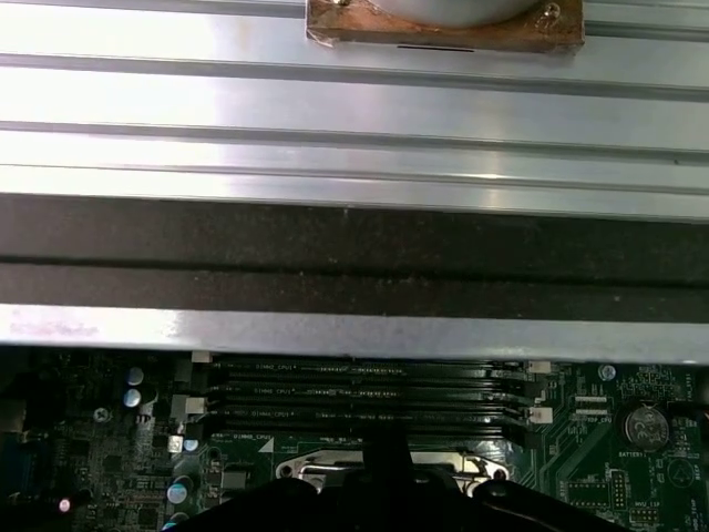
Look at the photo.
The camera sees the spot at pixel x=451, y=469 at a depth of 191 mm.
Measured from the camera, the spot at pixel x=184, y=482 is 184 mm away.
The nearer to the camera, of the spot at pixel x=170, y=151 and the spot at pixel x=502, y=402, is the spot at pixel x=502, y=402.
Of the spot at pixel x=185, y=471 and the spot at pixel x=293, y=141, nearest the camera position is the spot at pixel x=185, y=471.
The distance of the spot at pixel x=170, y=151 from the spot at pixel x=184, y=482 is about 167 mm.
Looking through the camera, the spot at pixel x=269, y=417 is about 193 mm away.
The estimated distance from the spot at pixel x=293, y=141 to the spot at pixel x=451, y=469 is 183 mm.
The distance of the spot at pixel x=269, y=417 from the spot at pixel x=502, y=402 is about 104 mm.
